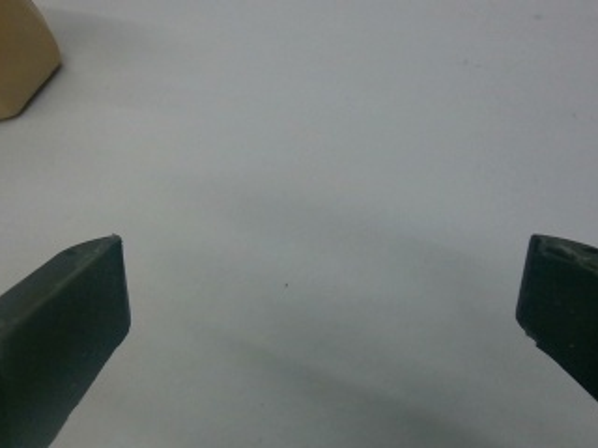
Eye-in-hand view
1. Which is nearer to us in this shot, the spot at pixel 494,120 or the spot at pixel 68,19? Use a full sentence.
The spot at pixel 494,120 and the spot at pixel 68,19 differ in depth, and the closer of them is the spot at pixel 494,120.
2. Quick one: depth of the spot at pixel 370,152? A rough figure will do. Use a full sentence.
The spot at pixel 370,152 lies at roughly 17 cm from the camera.
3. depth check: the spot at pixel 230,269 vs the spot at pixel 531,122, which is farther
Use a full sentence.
Depth comparison of the spot at pixel 230,269 and the spot at pixel 531,122: the farther is the spot at pixel 531,122.
